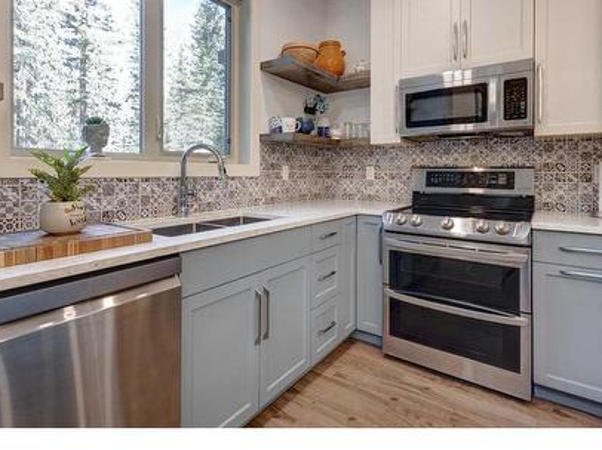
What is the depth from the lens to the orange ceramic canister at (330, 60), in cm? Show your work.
Opposite edges: (334, 39), (334, 76)
Physical size parallel to the image plane: about 28.2 cm
Apparent size = 76 - 39 = 37 px
Focal length: about 360 px
Distance = focal length * physical size / apparent size = 360 * 28.2 / 37 = 274.4 cm
